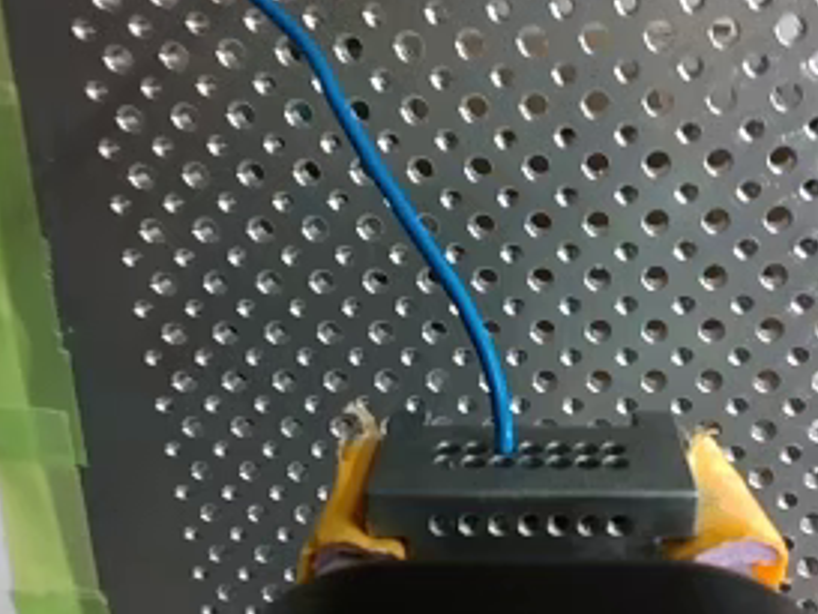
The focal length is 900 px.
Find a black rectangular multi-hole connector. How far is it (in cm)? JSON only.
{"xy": [588, 495], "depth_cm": 10.9}
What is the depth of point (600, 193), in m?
0.30
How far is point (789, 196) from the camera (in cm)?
29.9
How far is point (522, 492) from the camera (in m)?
0.11
